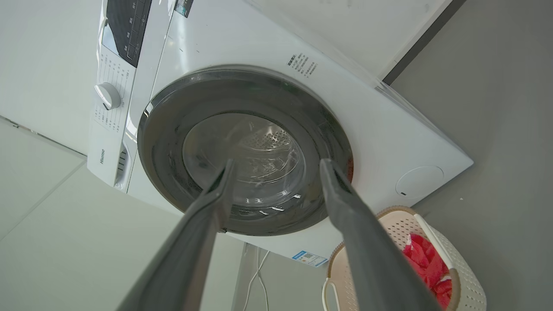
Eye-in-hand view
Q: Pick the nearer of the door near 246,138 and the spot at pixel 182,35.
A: spot at pixel 182,35
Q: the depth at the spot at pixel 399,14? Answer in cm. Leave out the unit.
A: 78.5
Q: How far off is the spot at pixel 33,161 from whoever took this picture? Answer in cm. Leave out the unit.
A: 118.7
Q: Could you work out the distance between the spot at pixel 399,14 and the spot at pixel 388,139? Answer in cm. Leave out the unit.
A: 64.3
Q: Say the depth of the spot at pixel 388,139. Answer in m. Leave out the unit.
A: 0.453
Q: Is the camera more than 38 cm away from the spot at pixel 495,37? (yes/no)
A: yes
